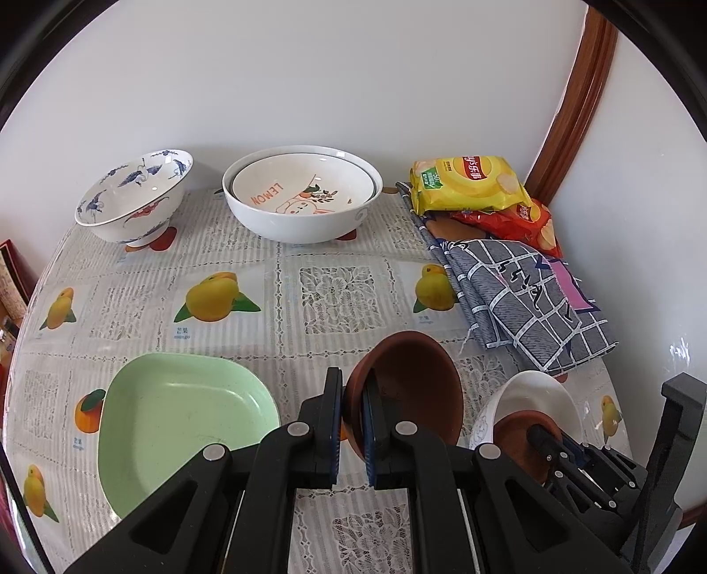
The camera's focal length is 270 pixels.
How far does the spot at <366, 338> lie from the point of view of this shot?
26.0 centimetres
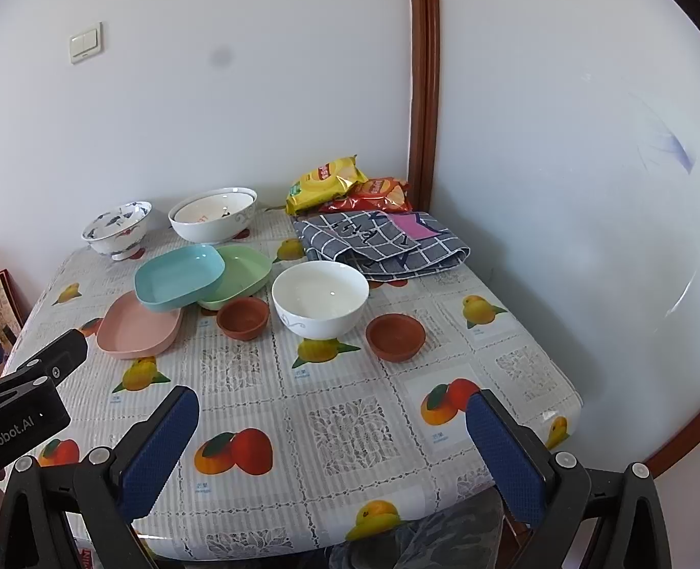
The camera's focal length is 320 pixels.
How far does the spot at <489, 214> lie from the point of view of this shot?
63.6 centimetres
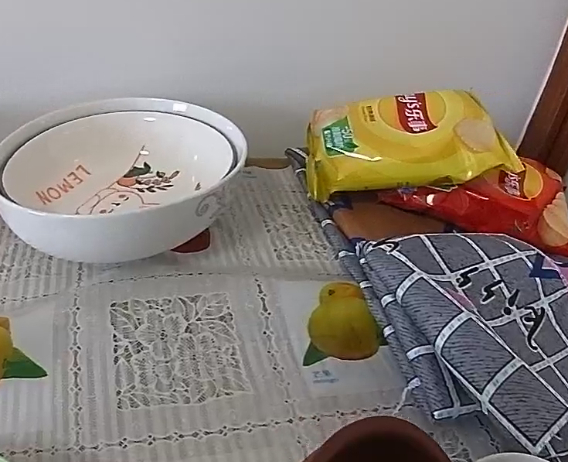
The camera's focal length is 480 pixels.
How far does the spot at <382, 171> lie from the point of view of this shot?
40.0 centimetres
